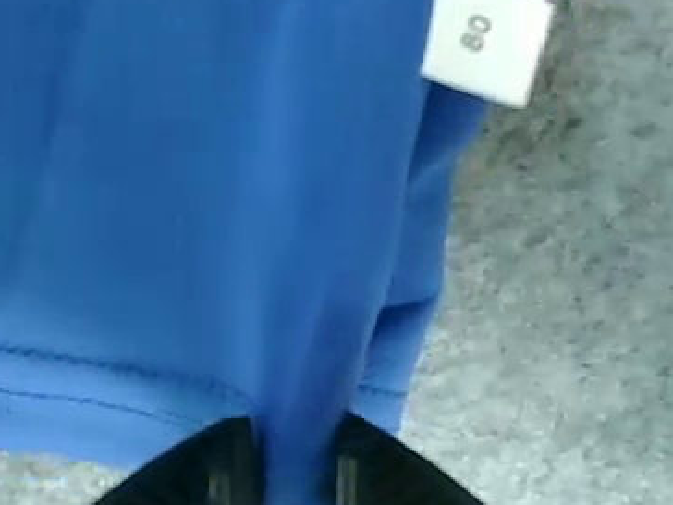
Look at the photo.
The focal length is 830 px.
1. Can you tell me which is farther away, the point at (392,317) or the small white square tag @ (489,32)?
I think the point at (392,317).
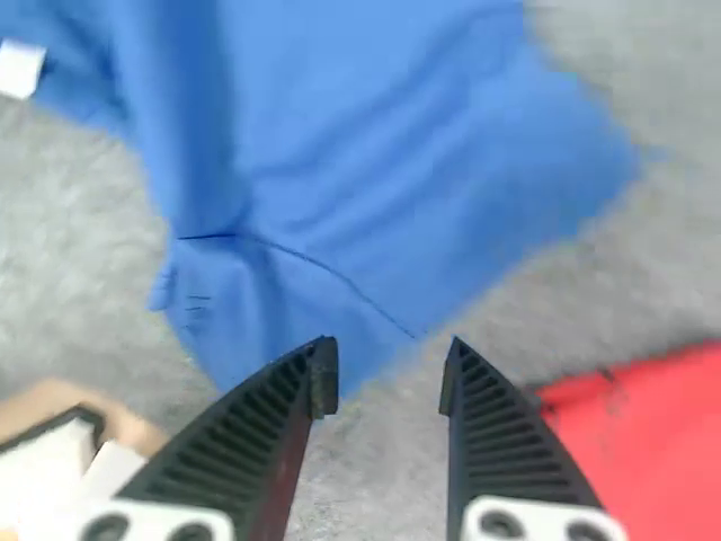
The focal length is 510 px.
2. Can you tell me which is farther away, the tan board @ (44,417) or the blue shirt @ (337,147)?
I think the tan board.
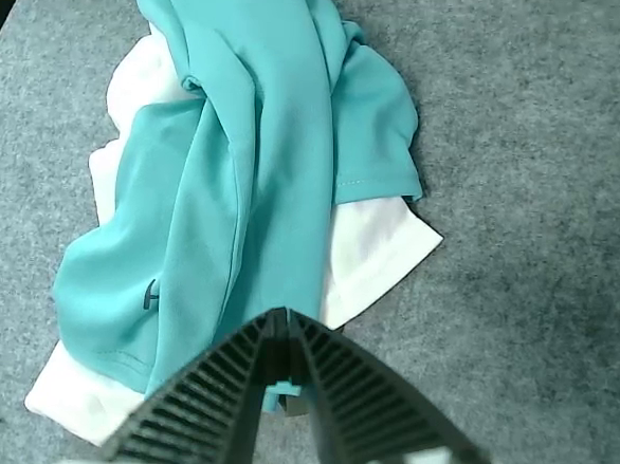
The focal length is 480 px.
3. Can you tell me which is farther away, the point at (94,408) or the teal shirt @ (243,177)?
I think the point at (94,408).
